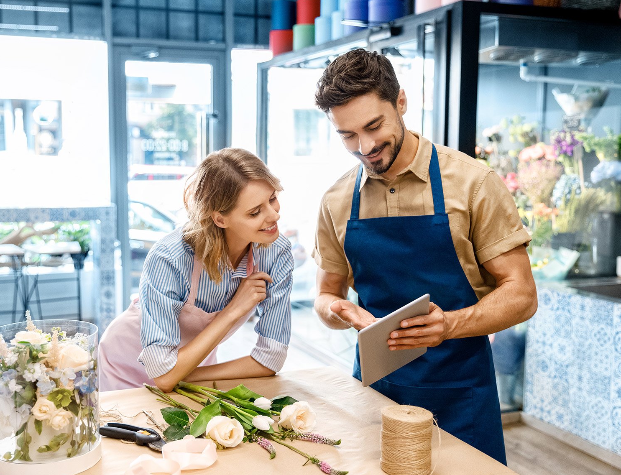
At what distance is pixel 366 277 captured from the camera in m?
1.88

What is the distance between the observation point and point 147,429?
143 cm

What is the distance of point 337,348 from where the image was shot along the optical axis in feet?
14.6

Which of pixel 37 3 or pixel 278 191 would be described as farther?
pixel 37 3

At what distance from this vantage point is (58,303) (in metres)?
5.25

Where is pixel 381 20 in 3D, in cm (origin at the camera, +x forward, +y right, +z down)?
(342, 38, -116)

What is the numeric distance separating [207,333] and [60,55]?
13.7 ft

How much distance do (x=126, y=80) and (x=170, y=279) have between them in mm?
4063

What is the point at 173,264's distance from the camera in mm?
1826

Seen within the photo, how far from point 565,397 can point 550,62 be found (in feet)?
5.61

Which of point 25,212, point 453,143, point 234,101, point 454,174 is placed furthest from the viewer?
point 234,101

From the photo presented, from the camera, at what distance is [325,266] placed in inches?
79.0

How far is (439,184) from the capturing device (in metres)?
1.76

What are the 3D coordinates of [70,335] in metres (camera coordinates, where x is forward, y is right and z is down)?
(1.35, -0.51, 0.21)

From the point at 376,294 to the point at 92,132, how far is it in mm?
4229

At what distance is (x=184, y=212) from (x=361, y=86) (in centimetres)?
424

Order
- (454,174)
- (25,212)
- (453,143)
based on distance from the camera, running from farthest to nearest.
(25,212), (453,143), (454,174)

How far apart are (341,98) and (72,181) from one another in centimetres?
426

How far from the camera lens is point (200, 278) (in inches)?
75.2

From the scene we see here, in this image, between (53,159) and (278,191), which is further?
(53,159)

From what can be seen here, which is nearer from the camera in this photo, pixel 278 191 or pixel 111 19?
pixel 278 191

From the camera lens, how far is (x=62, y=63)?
5.23m

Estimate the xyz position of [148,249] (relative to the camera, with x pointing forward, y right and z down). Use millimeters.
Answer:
(5677, -1438, 109)
